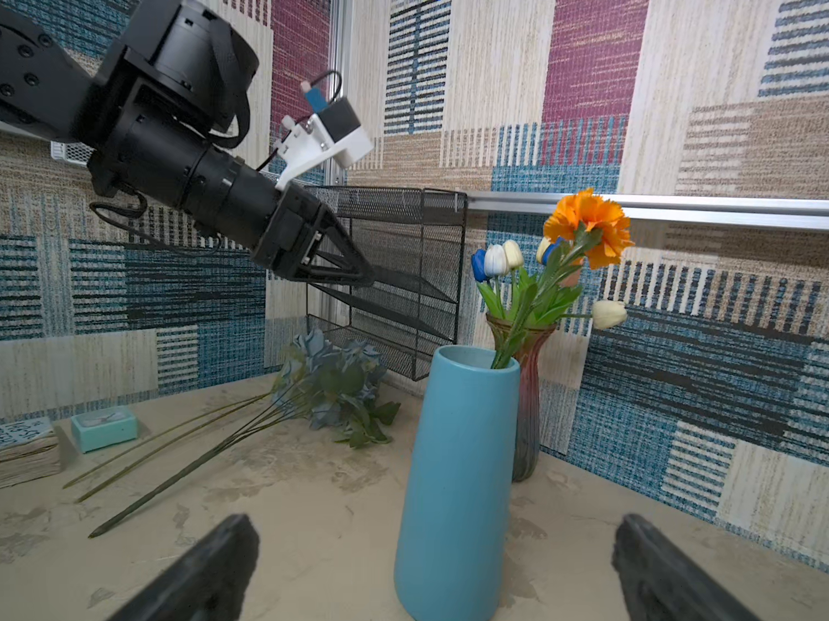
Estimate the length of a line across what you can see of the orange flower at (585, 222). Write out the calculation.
Physical size ≈ 6.8 cm
Edge pixels: (557, 203), (623, 249)
Apparent size = √((623 - 557)² + (249 - 203)²) = 80 px
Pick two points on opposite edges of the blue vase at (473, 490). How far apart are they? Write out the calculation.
Physical size ≈ 8.4 cm
Edge pixels: (407, 483), (509, 495)
Apparent size = √((509 - 407)² + (495 - 483)²) = 103 px
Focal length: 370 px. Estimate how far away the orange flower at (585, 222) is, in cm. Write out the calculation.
Distance = focal length × physical size / apparent size = 370 × 6.8 / 80 = 31.4 cm
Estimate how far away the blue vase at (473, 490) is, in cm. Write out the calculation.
Distance = focal length × physical size / apparent size = 370 × 8.4 / 103 = 30.2 cm
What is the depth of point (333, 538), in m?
0.398
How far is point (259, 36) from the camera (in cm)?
73.4
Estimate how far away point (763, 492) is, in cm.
49.3
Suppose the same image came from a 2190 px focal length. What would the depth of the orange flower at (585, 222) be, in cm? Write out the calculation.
Distance = focal length × physical size / apparent size = 2190 × 6.8 / 80 = 186.2 cm
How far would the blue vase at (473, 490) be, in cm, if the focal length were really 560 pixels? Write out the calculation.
Distance = focal length × physical size / apparent size = 560 × 8.4 / 103 = 45.7 cm
